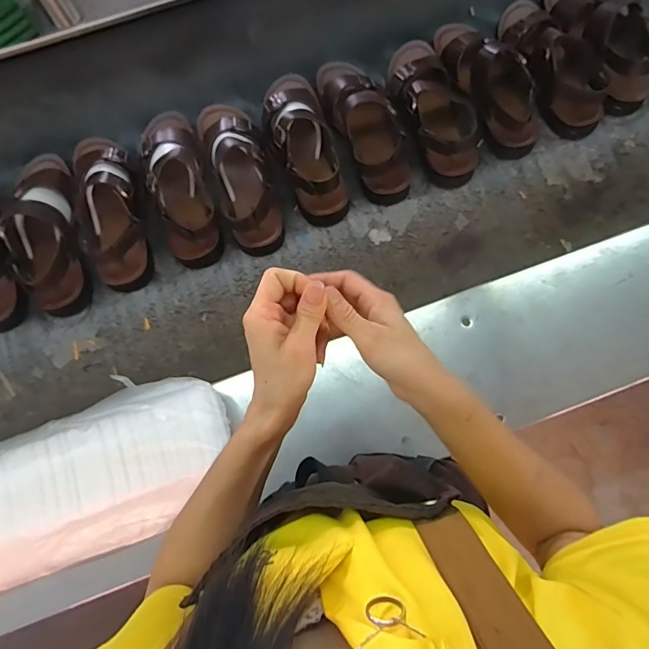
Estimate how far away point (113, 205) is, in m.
0.712
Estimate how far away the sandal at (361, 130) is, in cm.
78.6
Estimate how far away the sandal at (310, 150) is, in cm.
77.5
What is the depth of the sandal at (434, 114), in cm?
78.6
